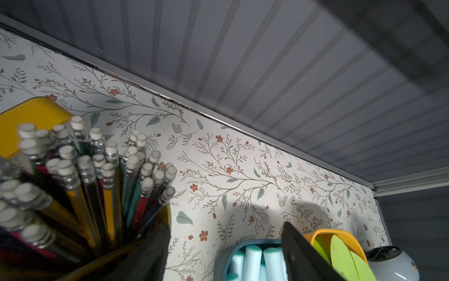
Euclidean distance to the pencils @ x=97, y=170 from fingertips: 9.4 cm.
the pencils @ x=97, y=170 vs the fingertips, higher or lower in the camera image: Higher.
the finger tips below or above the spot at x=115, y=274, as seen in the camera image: Above.
